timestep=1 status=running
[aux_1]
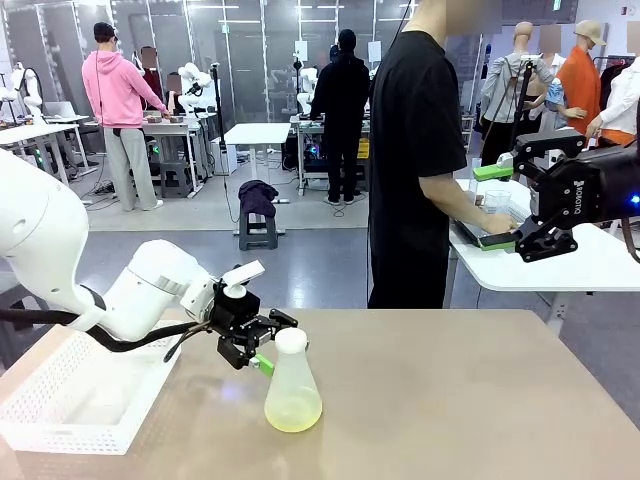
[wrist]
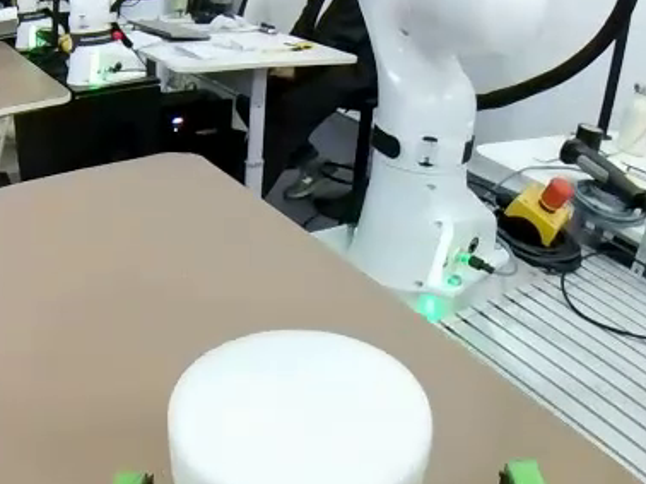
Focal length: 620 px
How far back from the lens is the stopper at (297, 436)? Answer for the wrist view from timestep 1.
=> 11 centimeters.
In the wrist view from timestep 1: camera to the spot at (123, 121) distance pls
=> 176 centimeters.
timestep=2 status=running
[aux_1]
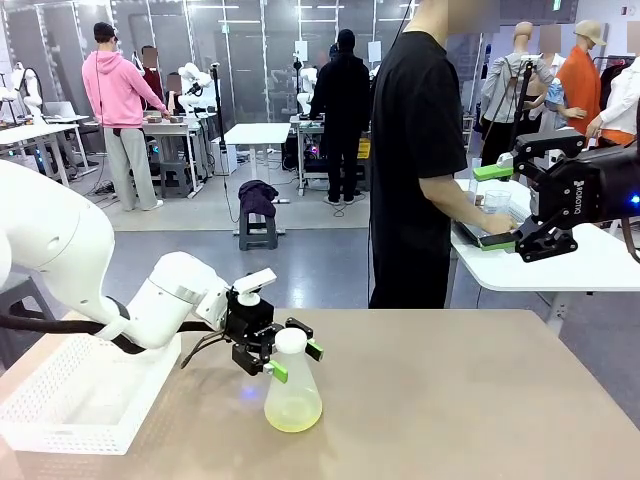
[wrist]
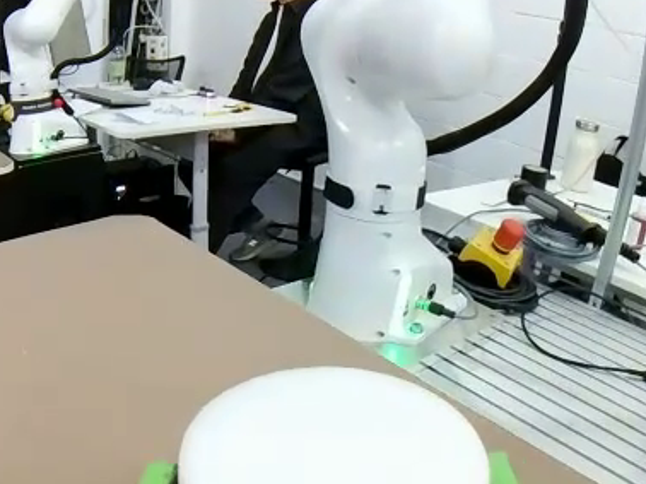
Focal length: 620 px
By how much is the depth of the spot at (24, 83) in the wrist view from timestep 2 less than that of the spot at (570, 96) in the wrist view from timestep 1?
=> 113 centimeters.
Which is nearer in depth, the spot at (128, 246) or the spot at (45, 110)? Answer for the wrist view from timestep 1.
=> The spot at (128, 246).
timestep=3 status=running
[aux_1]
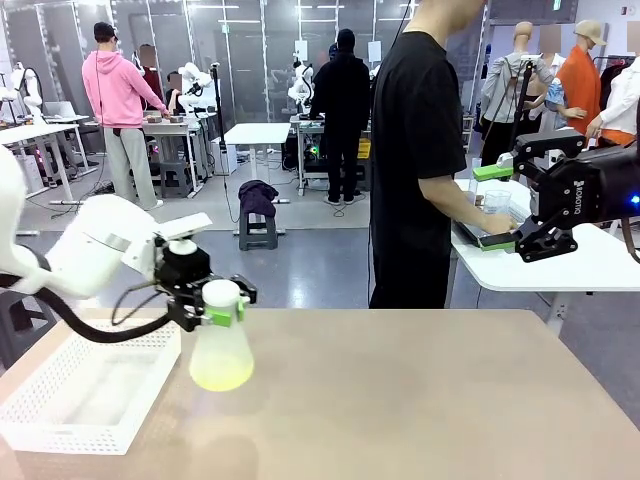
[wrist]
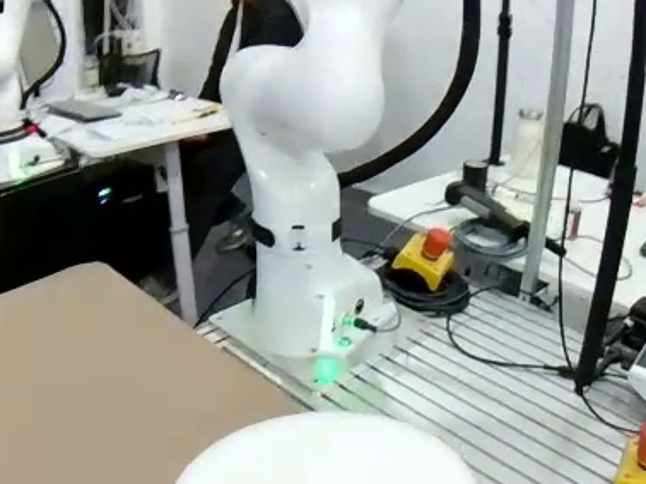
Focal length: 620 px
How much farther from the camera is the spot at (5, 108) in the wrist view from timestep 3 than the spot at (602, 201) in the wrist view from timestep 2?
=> 27 centimeters.
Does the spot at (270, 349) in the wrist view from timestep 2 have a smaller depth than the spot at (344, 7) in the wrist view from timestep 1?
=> Yes.
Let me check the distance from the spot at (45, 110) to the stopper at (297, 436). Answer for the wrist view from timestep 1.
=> 189 centimeters.
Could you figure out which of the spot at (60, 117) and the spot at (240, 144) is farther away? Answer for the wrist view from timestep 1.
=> The spot at (240, 144).
